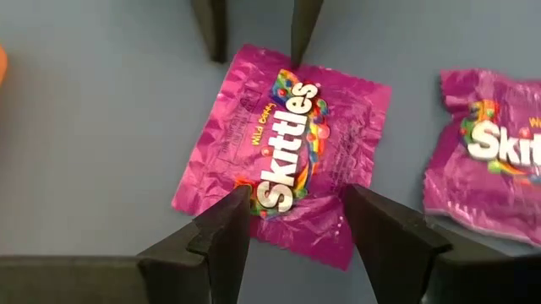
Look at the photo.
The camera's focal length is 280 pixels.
**Along the gripper's pointing direction, how far is the fingertip plane from the magenta packet located at (288, 140)?**
approx. 0.5 inches

**How big a vertical shift, in the gripper's own frame, aims the gripper at the magenta packet located at (288, 140)?**
up: 0.9 inches

